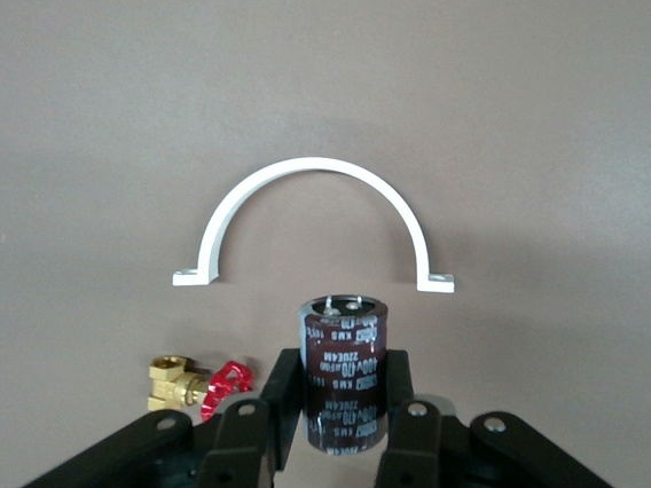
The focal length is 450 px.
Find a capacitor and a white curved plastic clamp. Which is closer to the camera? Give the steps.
Capacitor: at (342, 327), depth ≈ 13.7 cm
White curved plastic clamp: at (204, 274), depth ≈ 31.1 cm
Depths: 13.7 < 31.1
Answer: capacitor
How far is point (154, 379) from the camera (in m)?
0.32
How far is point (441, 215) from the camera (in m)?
0.33
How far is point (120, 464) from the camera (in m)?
0.09
